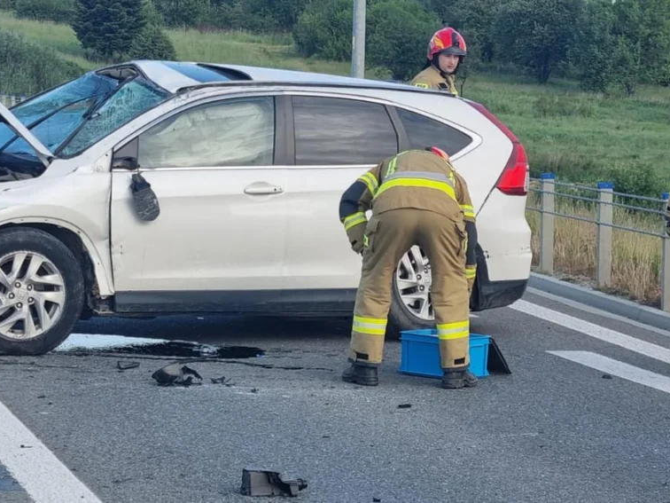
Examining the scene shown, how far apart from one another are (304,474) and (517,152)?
4191mm

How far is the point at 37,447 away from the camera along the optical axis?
6301 millimetres

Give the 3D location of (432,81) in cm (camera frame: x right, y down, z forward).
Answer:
(79, -139, 1190)

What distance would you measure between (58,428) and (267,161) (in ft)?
8.96

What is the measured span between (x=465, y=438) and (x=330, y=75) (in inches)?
150

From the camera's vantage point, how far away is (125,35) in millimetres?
75378

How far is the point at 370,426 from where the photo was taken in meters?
7.07

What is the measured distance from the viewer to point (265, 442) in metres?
6.61

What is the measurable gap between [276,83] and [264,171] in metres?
0.61

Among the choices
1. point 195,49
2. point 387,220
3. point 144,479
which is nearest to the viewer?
point 144,479

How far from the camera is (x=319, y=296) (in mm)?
9013

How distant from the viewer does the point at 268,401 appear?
750 cm

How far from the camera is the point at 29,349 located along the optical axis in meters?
8.25

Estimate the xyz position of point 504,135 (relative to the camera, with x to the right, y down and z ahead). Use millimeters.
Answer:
(1127, -772, 9729)

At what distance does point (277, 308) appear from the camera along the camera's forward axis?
29.2ft

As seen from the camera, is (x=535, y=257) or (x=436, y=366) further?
(x=535, y=257)

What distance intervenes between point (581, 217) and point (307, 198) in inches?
206

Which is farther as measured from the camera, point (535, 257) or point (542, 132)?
point (542, 132)

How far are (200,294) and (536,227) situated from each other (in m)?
7.43

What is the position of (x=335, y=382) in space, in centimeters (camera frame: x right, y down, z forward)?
(0, 73, 813)

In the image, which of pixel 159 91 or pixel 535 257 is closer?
pixel 159 91

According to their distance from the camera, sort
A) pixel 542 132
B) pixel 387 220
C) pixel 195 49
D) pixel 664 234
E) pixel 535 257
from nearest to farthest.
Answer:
pixel 387 220 < pixel 664 234 < pixel 535 257 < pixel 542 132 < pixel 195 49

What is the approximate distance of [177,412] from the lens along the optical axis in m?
7.14
